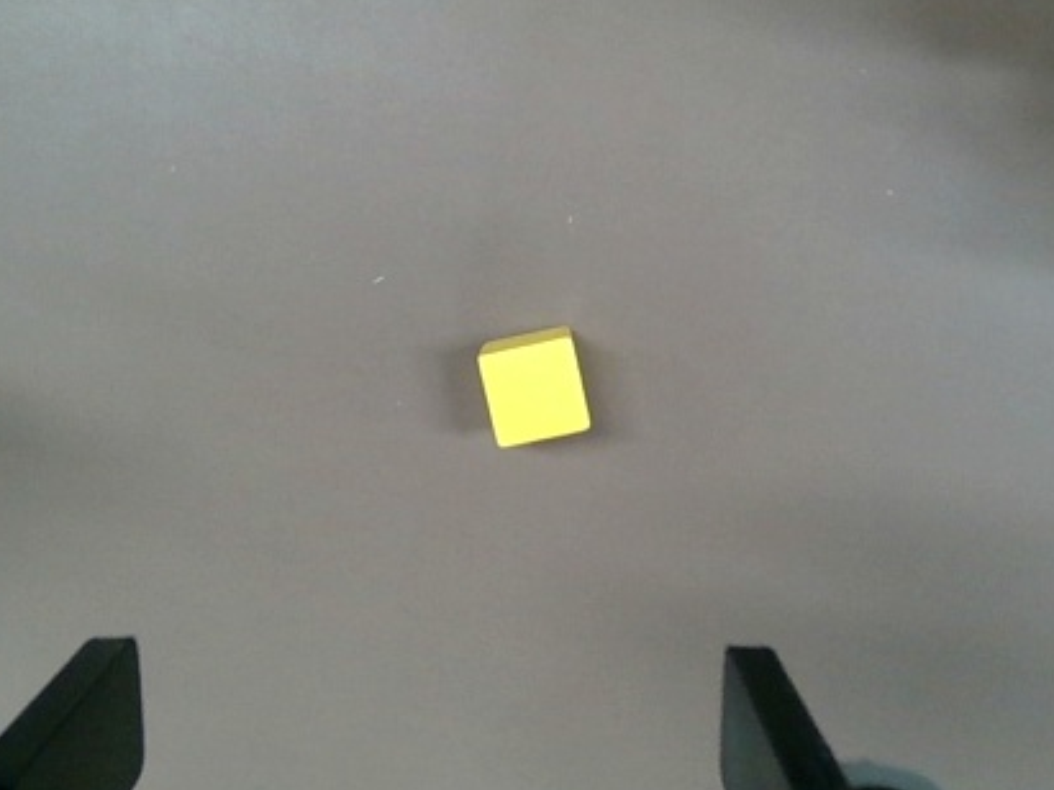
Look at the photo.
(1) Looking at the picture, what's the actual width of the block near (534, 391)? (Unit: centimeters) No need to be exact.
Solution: approximately 5 cm
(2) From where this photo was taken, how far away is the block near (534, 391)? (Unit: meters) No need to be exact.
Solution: approximately 0.51 m
